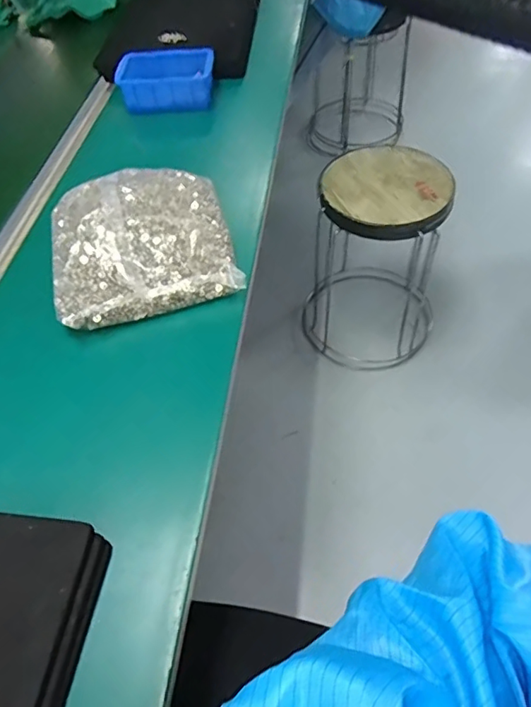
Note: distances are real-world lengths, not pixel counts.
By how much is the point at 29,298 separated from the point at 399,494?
101.5 cm

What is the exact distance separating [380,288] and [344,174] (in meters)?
0.500

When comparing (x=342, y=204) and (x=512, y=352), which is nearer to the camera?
(x=342, y=204)

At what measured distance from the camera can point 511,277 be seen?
1.507m

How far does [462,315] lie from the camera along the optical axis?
1508 mm

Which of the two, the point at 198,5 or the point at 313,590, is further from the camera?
the point at 313,590

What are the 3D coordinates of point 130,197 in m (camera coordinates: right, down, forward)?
(-0.155, -0.179, 0.596)

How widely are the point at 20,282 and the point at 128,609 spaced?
0.396 metres

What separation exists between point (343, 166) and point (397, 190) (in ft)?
0.419

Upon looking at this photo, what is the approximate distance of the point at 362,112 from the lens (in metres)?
2.026

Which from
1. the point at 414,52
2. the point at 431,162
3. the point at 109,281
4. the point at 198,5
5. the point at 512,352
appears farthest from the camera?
the point at 414,52

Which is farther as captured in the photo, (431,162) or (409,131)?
(409,131)

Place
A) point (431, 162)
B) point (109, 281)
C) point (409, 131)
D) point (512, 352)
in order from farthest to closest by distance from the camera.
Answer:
point (409, 131)
point (512, 352)
point (431, 162)
point (109, 281)

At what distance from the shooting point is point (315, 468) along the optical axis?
1.285 metres

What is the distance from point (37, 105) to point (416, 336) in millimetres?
1051

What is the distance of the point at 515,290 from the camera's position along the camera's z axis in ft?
4.918

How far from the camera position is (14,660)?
35.3 cm

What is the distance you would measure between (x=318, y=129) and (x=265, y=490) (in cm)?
141.0

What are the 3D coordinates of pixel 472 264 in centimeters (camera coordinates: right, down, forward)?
(61.1, -26.4, 153.2)

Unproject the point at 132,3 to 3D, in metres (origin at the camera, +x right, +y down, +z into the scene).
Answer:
(-0.271, -0.715, 1.055)

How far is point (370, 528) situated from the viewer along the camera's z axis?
1248mm

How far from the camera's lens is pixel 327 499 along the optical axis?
4.139ft

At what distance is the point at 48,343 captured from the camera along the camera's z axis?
1.791 ft
